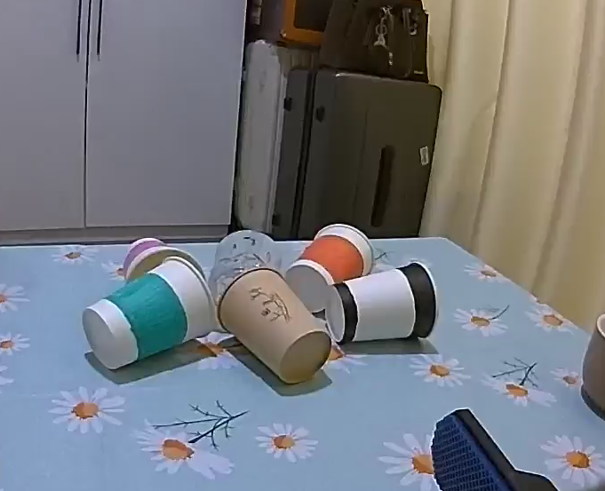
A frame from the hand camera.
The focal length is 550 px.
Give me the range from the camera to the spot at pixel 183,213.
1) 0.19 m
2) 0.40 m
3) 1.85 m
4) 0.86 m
3) 1.85 m
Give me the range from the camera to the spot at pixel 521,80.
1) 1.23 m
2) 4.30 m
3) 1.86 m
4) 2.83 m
1) 1.23 m
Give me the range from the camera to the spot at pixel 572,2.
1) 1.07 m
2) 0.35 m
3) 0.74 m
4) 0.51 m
1) 1.07 m
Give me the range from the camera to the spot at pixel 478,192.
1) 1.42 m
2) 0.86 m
1) 1.42 m
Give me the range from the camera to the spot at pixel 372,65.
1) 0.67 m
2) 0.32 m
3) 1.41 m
3) 1.41 m
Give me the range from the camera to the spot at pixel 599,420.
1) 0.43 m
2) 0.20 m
1) 0.43 m
